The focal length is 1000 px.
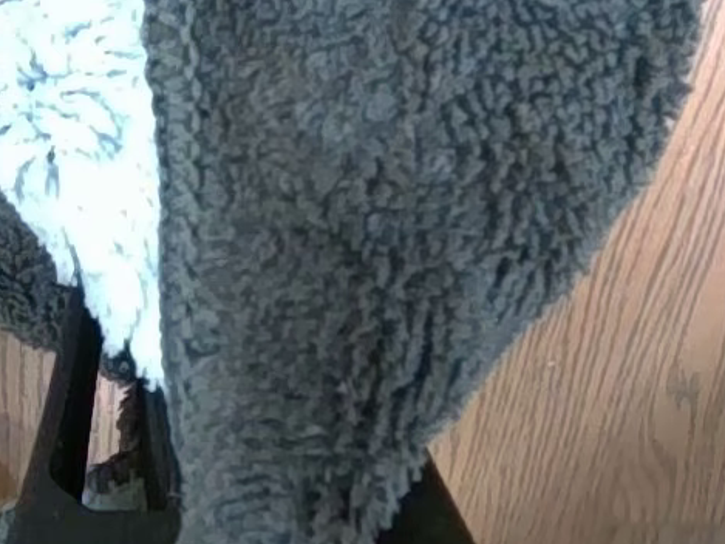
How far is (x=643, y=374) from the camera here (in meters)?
0.568

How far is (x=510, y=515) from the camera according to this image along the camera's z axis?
59.3 centimetres

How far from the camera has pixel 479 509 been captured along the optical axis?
588mm

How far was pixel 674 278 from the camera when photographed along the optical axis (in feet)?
1.793

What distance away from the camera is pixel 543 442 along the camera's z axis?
575 mm

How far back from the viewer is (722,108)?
51.2cm

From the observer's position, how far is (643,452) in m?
0.589

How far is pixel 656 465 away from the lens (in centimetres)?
59.4
